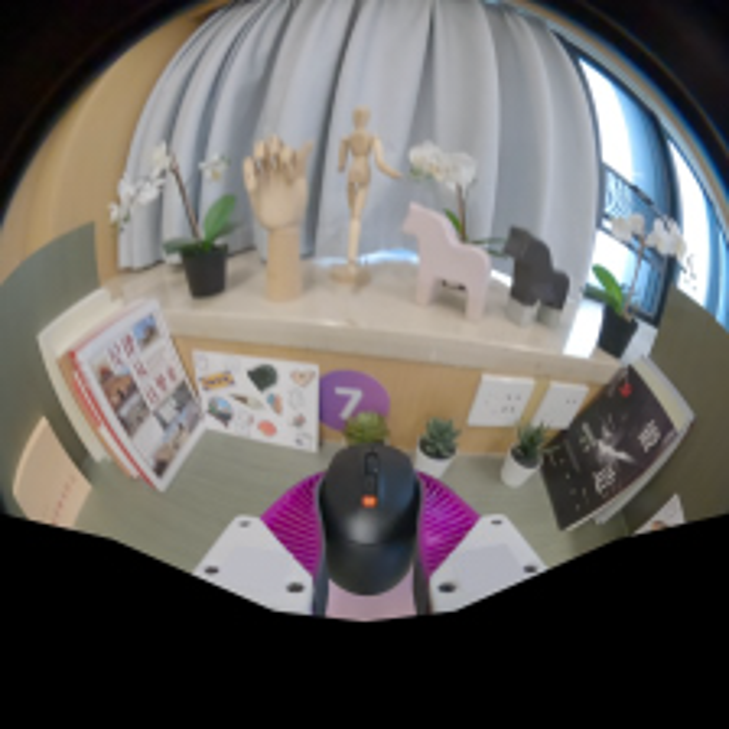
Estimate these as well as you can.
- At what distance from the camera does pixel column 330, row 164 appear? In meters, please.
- Somewhere near 0.521 m.
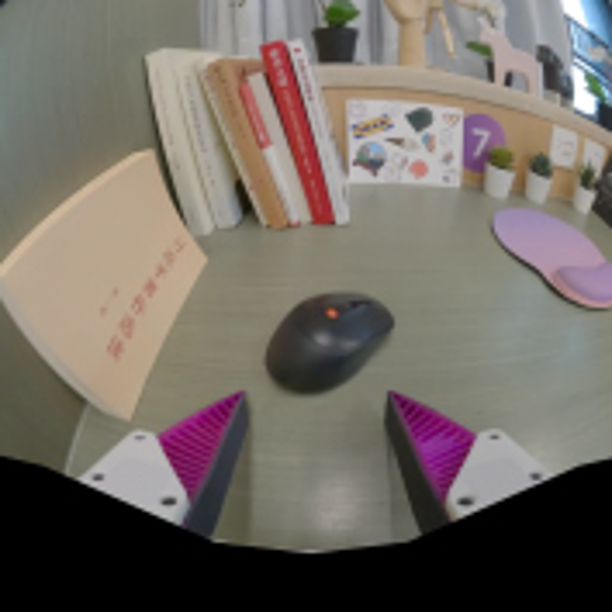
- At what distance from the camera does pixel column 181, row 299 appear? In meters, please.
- Somewhere near 0.300 m.
